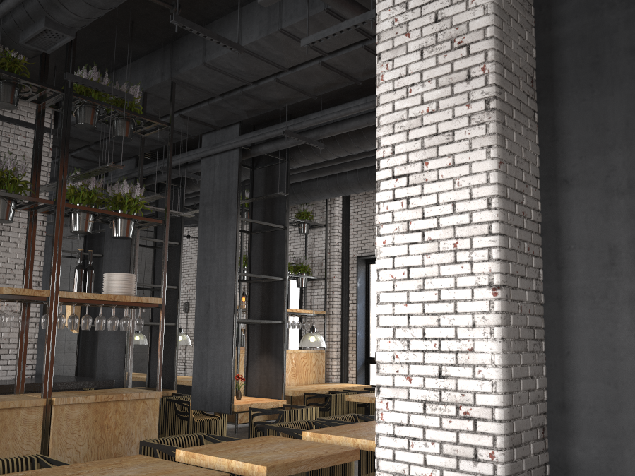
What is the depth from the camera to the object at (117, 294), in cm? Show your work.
Edge pixels: (102, 293), (135, 294)
Real size across the view: about 35.5 cm
Apparent size = sqrt((135 - 102)^2 + (294 - 293)^2) = 33 px
Focal length: about 630 px
Distance from the camera = focal length * real size / apparent size = 630 * 35.5 / 33 = 677.7 cm
